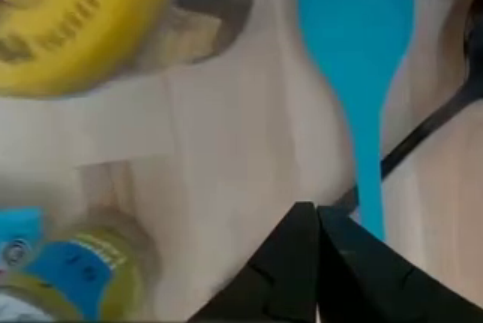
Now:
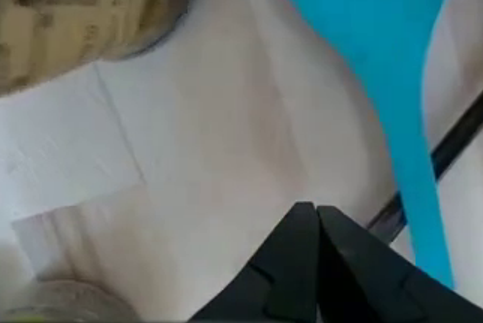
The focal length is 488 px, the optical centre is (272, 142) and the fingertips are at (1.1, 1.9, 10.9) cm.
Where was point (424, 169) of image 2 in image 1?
[375, 171]
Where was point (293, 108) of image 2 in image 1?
[295, 119]
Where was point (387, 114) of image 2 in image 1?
[354, 129]
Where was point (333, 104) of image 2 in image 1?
[322, 120]
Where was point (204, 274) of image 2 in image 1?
[211, 222]
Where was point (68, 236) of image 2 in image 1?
[117, 181]
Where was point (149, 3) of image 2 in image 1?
[219, 33]
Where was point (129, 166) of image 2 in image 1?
[171, 140]
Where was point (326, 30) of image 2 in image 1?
[324, 68]
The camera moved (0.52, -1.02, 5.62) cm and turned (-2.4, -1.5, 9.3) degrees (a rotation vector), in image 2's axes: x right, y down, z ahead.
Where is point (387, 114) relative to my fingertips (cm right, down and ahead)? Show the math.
Match in image 1: (354, 129)
Lens distortion: small
With the camera's turn undone = (354, 129) rotated by (2.4, 1.5, -9.3) degrees = (363, 94)
Parallax in x = 363 − 387 = -24 px
Pixels from centre = 363 − 272 = 91 px
Depth = (focal length × move right − pixels from centre × move ahead) ÷ parallax = (488 × 0.52 − 91 × 5.62) ÷ (-24) = (253.76 − 511.42) ÷ (-24) = -257.66 ÷ (-24) = 10.7 cm
Right of the camera = (x − centre x) × depth ÷ focal length = (387 − 272) × 10.7 ÷ 488 = 2.5 cm
Down from the camera = (y − centre y) × depth ÷ focal length = (114 − 142) × 10.7 ÷ 488 = -0.6 cm
From the fingertips = (right, down, depth) − fingertips = (2.5, -0.6, 10.7) − (1.1, 1.9, 10.9) = (1.4, -2.5, -0.2) cm
If I closed now, would that point be between the fingertips? no
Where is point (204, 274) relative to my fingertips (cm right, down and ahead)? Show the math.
Match in image 1: (211, 222)
Lens distortion: small
With the camera's turn undone = (211, 222) rotated by (2.4, 1.5, -9.3) degrees = (236, 209)
Parallax in y = 209 − 274 = -65 px
Pixels from centre = 209 − 142 = 67 px
Depth = (focal length × move down − pixels from centre × move ahead) ÷ parallax = (488 × (-1.02) − 67 × 5.62) ÷ (-65) = (-497.76 − 376.54) ÷ (-65) = -874.3 ÷ (-65) = 13.5 cm
Right of the camera = (x − centre x) × depth ÷ focal length = (204 − 272) × 13.5 ÷ 488 = -1.9 cm
Down from the camera = (y − centre y) × depth ÷ focal length = (274 − 142) × 13.5 ÷ 488 = 3.7 cm
From the fingertips = (right, down, depth) − fingertips = (-1.9, 3.7, 13.5) − (1.1, 1.9, 10.9) = (-3.0, 1.8, 2.6) cm
If I closed now, would that point be between the fingertips? no
